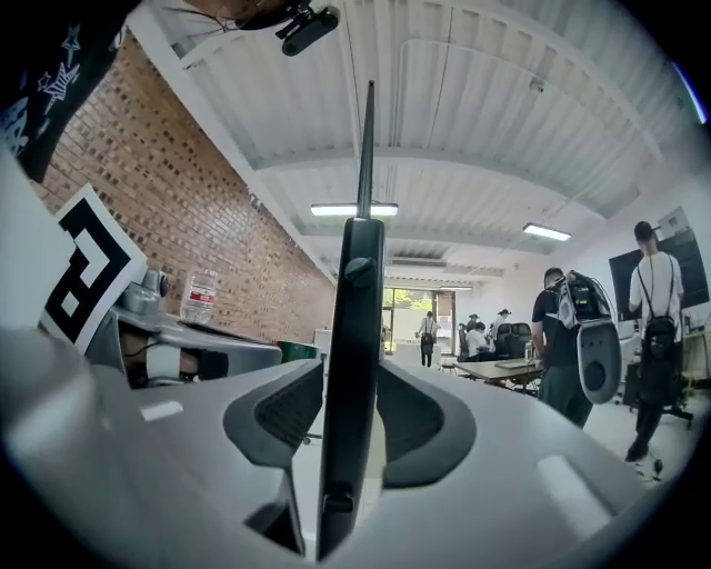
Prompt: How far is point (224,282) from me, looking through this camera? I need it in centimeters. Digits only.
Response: 134.7

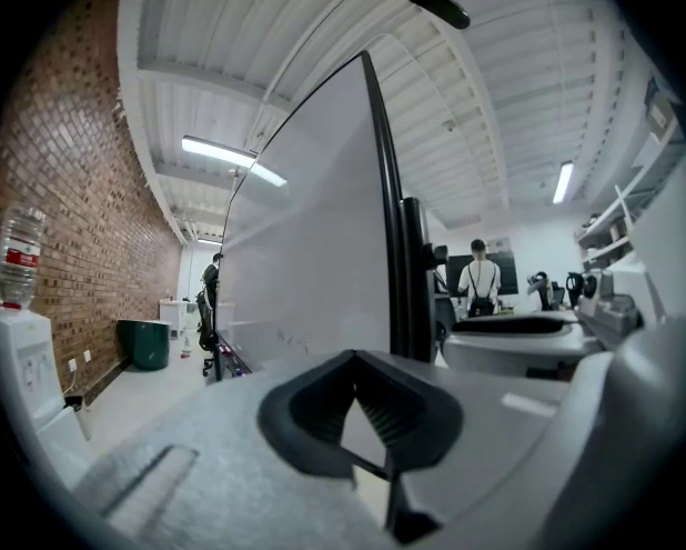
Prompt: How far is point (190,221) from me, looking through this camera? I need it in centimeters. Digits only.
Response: 256.9

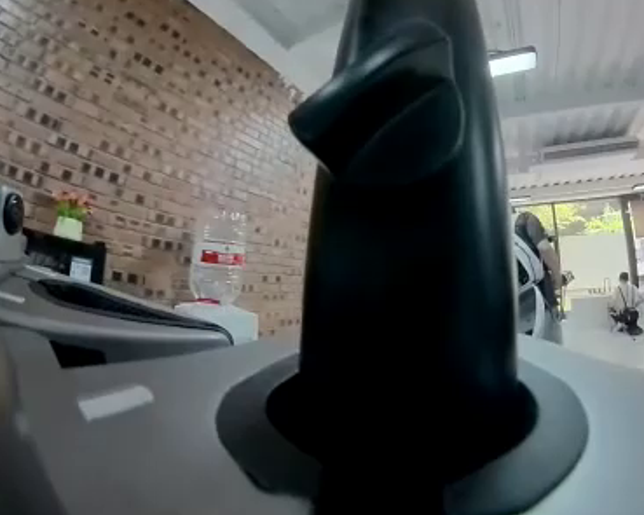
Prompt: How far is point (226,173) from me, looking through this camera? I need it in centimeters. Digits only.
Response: 138.5

